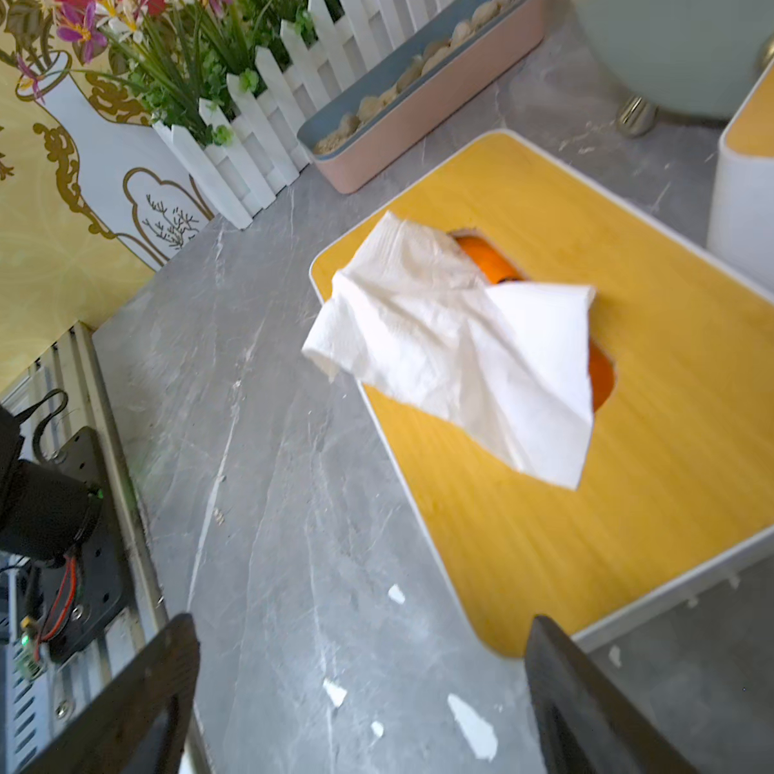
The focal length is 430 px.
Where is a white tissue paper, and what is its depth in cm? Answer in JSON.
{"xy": [475, 350], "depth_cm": 16.3}
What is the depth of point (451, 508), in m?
0.148
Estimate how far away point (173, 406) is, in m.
0.392
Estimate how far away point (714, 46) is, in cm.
21.6
